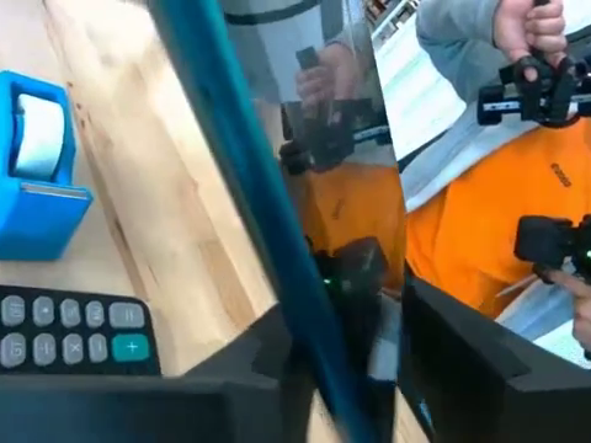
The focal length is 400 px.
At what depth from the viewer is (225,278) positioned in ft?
1.194

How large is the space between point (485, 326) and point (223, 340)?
0.278 metres

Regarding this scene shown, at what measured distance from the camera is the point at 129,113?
41.3 centimetres

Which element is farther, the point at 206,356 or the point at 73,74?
the point at 73,74

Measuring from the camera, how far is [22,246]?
0.826 ft

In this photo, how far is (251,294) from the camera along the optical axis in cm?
37.3

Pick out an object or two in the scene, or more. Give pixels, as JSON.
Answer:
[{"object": "orange shirt", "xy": [507, 211]}]

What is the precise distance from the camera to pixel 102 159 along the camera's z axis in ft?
1.165

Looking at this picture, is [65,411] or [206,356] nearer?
[65,411]

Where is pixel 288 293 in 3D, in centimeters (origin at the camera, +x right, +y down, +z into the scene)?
(-0.1, 1.2, 6.4)

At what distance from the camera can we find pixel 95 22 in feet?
1.525

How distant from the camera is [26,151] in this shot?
0.256 meters

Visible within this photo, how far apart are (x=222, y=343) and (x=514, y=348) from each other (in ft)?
0.932

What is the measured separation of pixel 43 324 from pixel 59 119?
0.131 meters

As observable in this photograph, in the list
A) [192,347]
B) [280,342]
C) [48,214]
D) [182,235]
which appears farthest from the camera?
[182,235]

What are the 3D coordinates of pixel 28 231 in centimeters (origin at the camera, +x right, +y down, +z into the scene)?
(-15.5, 0.6, 24.4)

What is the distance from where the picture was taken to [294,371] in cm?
6.3
